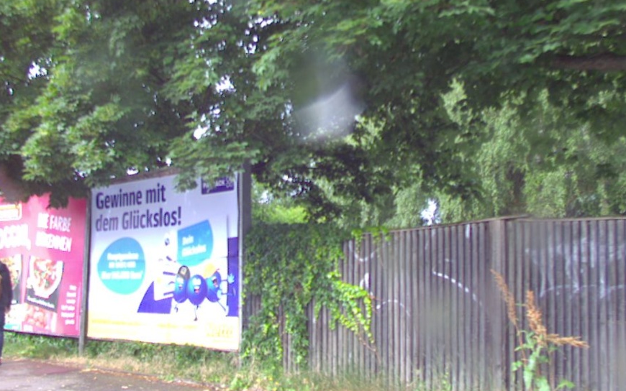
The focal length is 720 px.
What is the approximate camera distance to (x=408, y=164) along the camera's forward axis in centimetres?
1121

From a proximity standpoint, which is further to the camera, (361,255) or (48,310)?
(48,310)

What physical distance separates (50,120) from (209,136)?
6.49 ft

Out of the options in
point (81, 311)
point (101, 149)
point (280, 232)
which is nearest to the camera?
point (101, 149)

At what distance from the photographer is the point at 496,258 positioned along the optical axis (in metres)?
7.60

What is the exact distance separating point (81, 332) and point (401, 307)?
6028 millimetres

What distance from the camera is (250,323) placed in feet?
30.8

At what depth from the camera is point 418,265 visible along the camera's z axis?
8172 mm

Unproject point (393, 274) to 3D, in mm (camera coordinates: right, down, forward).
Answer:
(921, 893, 8349)

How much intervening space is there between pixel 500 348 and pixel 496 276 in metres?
0.71

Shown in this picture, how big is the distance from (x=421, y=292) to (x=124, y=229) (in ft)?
17.8

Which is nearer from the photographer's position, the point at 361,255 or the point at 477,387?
the point at 477,387

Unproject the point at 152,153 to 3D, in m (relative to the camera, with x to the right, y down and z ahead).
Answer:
(-2.00, -0.51, 8.89)

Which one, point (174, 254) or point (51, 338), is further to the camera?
point (51, 338)

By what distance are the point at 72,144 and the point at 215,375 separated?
11.0 ft

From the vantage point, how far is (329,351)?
8.75 m

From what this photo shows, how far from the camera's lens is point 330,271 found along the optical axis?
348 inches

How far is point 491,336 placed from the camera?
757cm

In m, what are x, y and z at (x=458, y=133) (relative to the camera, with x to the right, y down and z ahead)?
(1.82, -0.75, 9.37)

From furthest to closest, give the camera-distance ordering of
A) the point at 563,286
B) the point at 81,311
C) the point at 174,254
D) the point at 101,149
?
1. the point at 81,311
2. the point at 174,254
3. the point at 101,149
4. the point at 563,286

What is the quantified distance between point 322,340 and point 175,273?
2769 millimetres

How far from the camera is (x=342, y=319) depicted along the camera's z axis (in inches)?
341

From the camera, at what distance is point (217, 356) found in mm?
9758
